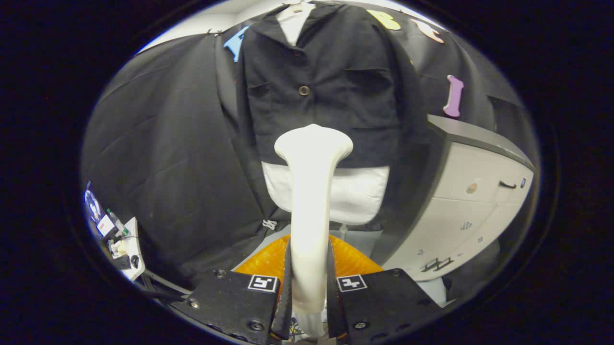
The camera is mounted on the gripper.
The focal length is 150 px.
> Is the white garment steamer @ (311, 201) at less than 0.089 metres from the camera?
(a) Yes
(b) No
(b) No
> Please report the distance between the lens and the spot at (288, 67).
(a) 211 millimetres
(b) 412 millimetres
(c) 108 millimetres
(a) 211 millimetres
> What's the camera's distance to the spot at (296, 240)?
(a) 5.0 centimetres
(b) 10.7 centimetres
(b) 10.7 centimetres
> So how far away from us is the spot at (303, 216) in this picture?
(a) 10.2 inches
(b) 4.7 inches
(b) 4.7 inches
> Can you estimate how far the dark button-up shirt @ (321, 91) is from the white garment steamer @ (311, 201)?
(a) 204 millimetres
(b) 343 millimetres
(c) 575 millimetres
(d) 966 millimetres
(a) 204 millimetres
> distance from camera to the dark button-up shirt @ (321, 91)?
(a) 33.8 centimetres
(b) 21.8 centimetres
(b) 21.8 centimetres
